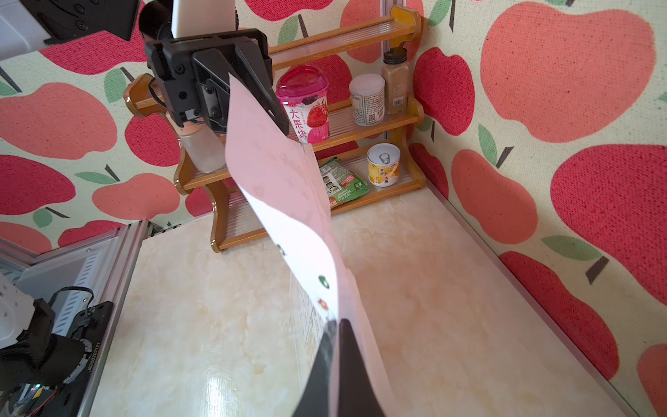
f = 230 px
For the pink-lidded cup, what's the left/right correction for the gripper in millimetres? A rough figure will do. 59 to the left
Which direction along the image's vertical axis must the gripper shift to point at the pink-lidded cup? up
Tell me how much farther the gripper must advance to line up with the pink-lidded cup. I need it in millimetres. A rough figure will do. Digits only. 369
